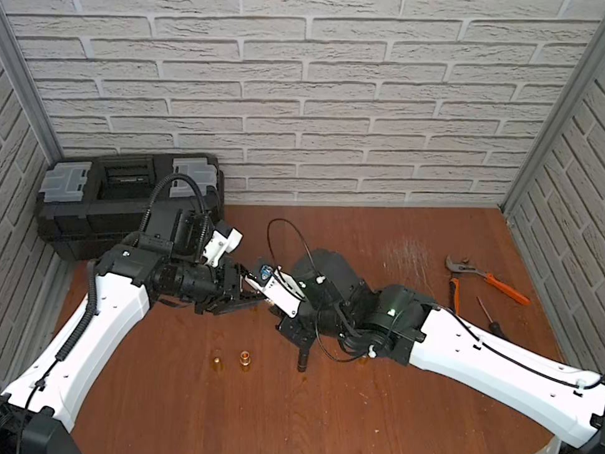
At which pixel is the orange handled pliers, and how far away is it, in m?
(454, 269), 1.089 m
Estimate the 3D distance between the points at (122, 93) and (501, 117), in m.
0.882
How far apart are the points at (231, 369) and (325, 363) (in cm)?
19.6
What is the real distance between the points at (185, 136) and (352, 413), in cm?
73.8
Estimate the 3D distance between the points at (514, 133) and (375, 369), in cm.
66.9
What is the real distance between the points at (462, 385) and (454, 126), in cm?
77.5
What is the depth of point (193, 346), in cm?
96.9
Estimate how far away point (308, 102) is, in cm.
104.1
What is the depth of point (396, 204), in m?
1.262
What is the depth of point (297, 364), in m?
0.915
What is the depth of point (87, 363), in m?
0.467
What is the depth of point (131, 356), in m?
0.956
